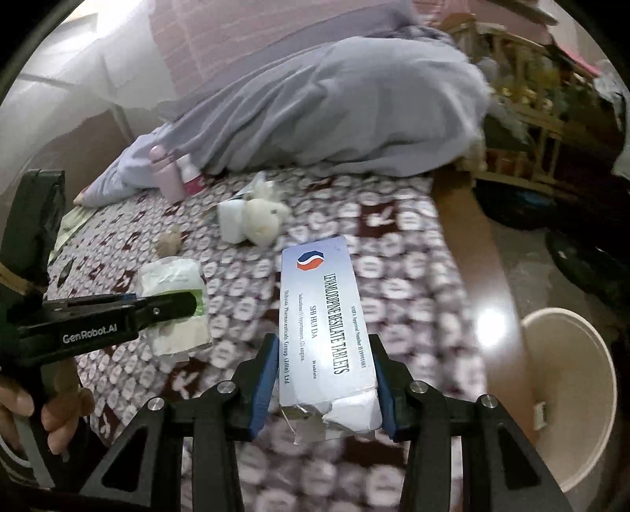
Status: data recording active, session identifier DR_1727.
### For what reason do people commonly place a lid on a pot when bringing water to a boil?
A lid retains heat, so the water boils sooner.

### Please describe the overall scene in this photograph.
A black gripper with blue-lined jaws holds a pale box labelled as tablets above a bed covered with a patterned sheet. On the left, a second gripper marked "GenrobotAI" holds a white and green package, with a person's hand visible beside it. Grey bedding, a small white plush-like item and two pink containers lie further back, and a pale bin stands on the floor to the right.

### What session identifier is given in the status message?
DR_1727

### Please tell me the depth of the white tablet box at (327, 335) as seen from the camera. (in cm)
11.2

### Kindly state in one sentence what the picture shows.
The picture shows two black grippers holding packaged items over a bed with a patterned sheet and grey bedding.

